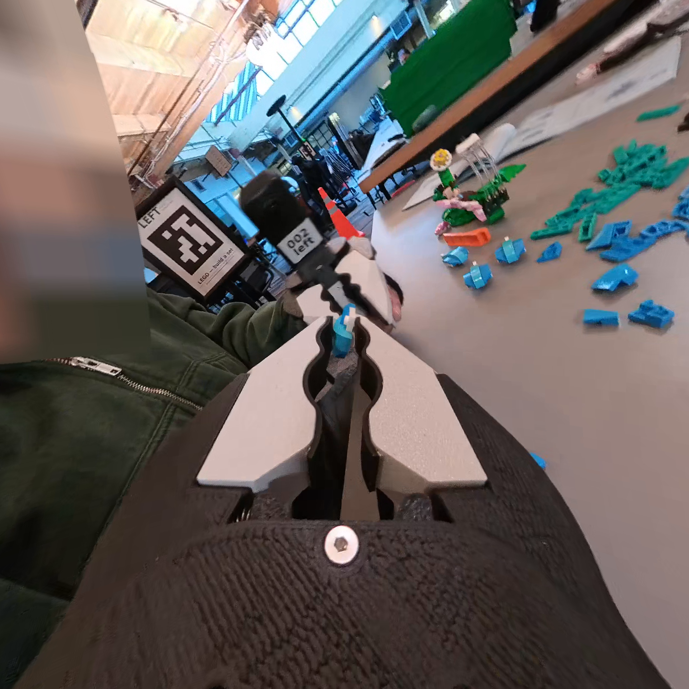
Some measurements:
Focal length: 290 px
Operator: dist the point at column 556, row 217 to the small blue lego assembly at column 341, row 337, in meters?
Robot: 0.269 meters
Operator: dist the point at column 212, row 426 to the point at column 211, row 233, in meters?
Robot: 1.005 meters
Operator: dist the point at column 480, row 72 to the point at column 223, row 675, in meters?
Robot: 0.976 meters
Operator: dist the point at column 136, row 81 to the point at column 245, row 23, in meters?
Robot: 1.834 meters
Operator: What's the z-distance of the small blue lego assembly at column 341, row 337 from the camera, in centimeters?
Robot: 13.8 centimeters
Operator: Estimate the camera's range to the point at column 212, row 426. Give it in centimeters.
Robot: 7.8 centimeters
